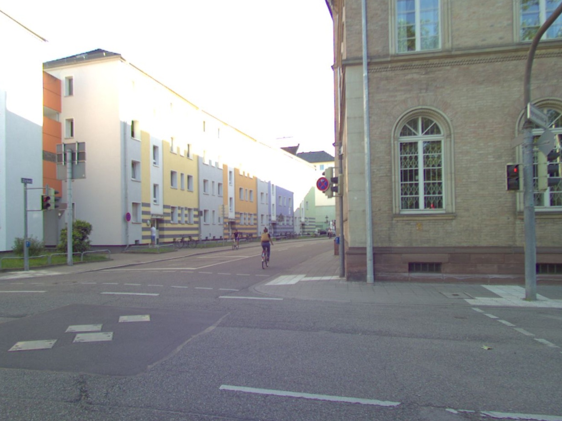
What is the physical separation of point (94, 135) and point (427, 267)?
23108 millimetres

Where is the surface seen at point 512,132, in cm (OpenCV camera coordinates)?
(587, -194, 1237)

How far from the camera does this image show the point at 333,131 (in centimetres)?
2523

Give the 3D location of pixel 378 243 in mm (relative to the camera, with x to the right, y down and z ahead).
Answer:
(2601, 871, 12649)

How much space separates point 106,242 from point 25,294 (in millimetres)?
17905

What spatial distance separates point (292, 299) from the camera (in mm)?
10309

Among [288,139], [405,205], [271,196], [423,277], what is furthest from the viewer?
[271,196]

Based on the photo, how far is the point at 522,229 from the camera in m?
12.2

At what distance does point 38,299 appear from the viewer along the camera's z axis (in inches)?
377

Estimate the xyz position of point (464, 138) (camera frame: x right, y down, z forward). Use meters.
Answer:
(4.73, -1.83, 12.50)

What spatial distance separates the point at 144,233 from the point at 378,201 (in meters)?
21.5

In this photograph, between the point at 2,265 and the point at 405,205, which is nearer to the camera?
the point at 405,205

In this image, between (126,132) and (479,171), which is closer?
(479,171)

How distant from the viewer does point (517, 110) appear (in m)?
12.4

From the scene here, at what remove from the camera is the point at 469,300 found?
10072 mm

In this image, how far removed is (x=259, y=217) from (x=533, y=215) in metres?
47.5

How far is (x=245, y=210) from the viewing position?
52087mm

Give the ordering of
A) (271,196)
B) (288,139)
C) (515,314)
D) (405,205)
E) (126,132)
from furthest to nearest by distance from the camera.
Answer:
(271,196) → (288,139) → (126,132) → (405,205) → (515,314)

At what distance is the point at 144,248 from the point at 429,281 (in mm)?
22859

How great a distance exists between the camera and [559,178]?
33.3ft

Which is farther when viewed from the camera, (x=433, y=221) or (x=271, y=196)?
(x=271, y=196)

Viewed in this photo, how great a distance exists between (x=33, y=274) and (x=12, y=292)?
20.6 ft

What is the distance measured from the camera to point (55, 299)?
375 inches
